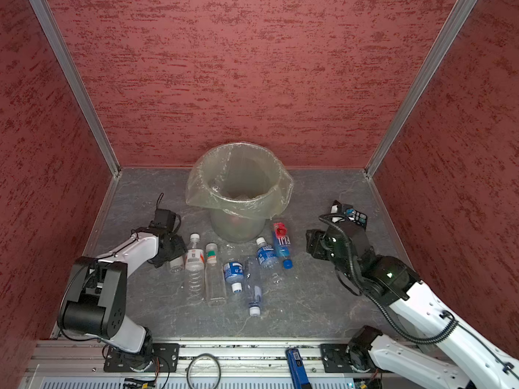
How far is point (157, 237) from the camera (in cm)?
66.6
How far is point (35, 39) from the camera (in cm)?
77.1
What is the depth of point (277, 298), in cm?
87.2
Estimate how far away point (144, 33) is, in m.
0.82
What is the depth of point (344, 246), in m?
0.52
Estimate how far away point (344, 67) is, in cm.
89.8
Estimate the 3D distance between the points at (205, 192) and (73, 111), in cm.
59.5
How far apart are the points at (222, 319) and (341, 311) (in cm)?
37.5
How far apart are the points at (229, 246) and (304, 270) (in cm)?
27.6
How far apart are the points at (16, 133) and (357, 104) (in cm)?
110.0
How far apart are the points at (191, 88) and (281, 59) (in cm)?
32.4
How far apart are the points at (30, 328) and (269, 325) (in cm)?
68.9
